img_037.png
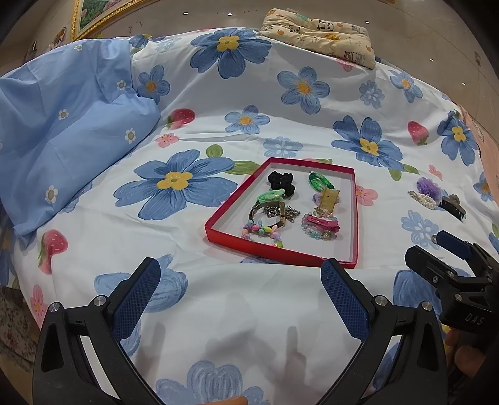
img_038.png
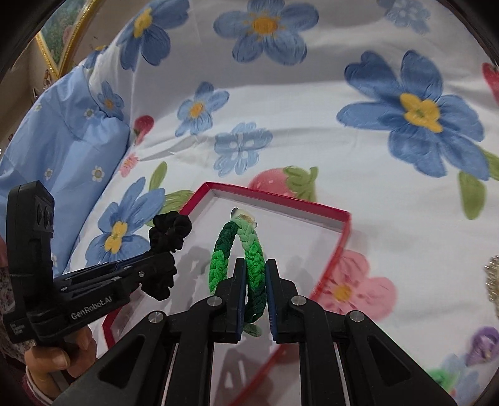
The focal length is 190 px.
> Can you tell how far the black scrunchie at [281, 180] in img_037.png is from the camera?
38.6 cm
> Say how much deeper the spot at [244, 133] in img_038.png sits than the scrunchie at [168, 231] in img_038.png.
11.9 cm
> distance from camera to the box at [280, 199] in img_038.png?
19.8 cm
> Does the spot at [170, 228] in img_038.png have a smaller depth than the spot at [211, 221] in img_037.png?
Yes
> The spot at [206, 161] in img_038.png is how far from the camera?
32.9 cm
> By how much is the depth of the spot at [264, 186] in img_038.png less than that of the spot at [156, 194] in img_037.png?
13.9 cm
